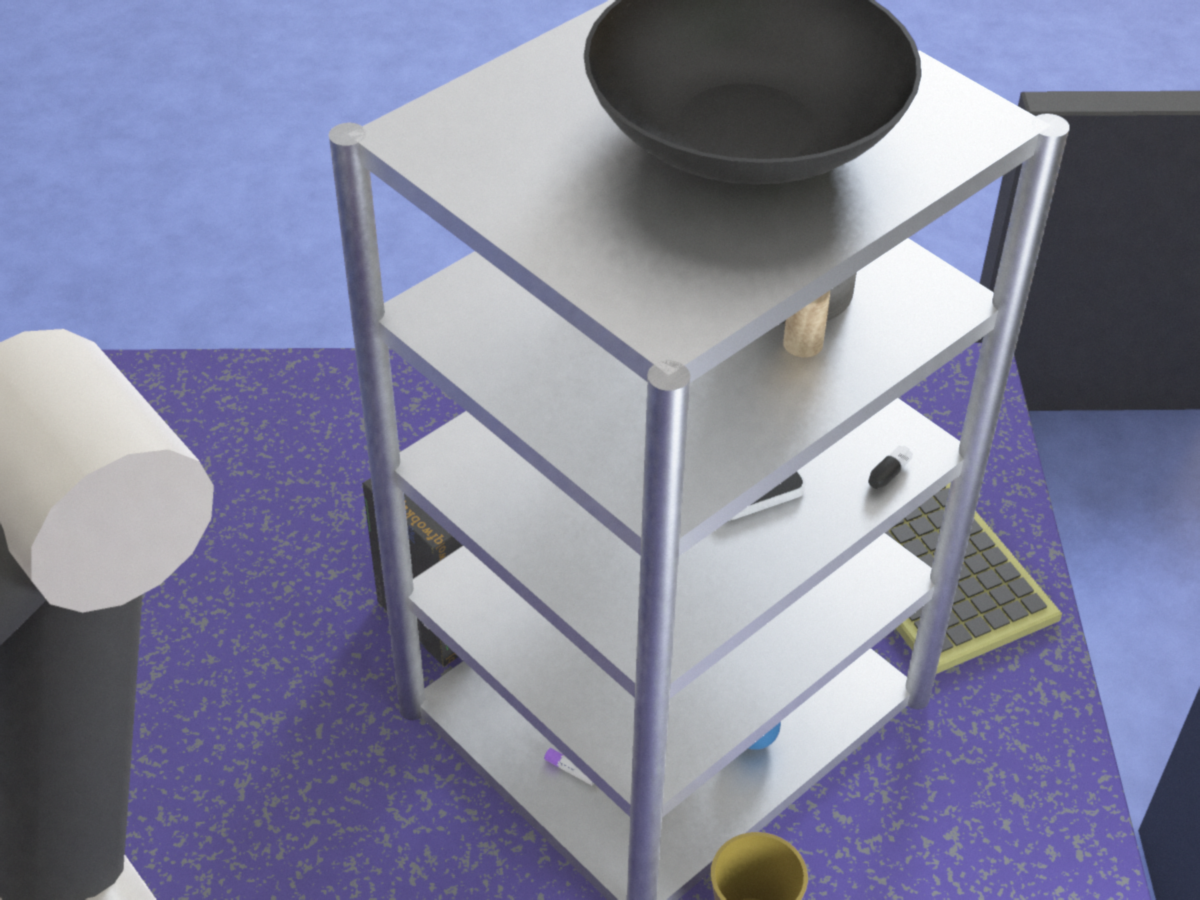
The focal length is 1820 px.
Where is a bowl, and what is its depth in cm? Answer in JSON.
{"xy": [753, 82], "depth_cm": 108.7}
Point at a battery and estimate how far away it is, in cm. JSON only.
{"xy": [565, 764], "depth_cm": 141.4}
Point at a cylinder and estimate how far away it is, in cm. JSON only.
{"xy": [807, 328], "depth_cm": 111.5}
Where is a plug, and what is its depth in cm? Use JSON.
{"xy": [889, 467], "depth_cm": 124.3}
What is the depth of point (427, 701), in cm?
146.5
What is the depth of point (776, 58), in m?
1.094
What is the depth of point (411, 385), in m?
1.732
